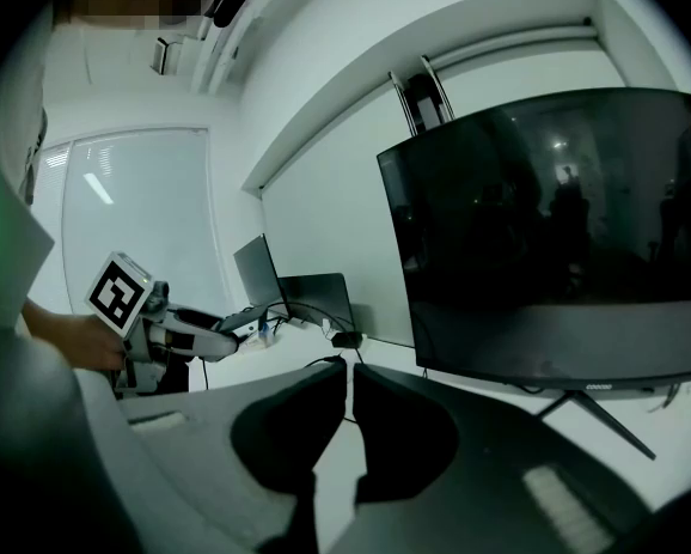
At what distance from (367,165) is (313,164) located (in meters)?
0.372

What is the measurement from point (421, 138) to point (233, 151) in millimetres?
1768

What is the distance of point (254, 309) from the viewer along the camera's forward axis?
0.241 m

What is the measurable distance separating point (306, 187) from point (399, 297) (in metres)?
0.790

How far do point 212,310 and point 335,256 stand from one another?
105.4 centimetres

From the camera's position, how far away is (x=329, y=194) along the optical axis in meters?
0.851

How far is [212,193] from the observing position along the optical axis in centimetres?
116.8

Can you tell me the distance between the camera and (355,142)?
67.8 cm

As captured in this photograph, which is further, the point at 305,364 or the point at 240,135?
the point at 240,135

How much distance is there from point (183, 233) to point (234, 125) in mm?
1107

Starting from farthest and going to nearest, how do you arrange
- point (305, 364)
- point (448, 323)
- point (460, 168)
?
point (305, 364) > point (448, 323) > point (460, 168)

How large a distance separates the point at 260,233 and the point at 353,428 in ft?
4.974

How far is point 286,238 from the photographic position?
124.3 cm

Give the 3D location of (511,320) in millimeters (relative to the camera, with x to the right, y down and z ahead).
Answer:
(211, 56, 177)

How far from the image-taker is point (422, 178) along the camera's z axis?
0.205m

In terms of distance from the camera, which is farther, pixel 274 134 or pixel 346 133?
pixel 274 134

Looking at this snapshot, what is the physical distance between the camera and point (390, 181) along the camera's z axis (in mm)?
238

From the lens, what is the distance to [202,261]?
1147 mm

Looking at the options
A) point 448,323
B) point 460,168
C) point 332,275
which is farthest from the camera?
point 332,275

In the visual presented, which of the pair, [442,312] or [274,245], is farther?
[274,245]

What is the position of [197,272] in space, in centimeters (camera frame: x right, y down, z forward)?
(-109.4, -3.3, 112.3)

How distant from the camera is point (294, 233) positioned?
1148 millimetres

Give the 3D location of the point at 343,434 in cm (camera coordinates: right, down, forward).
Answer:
(-0.5, 30.4, 28.2)
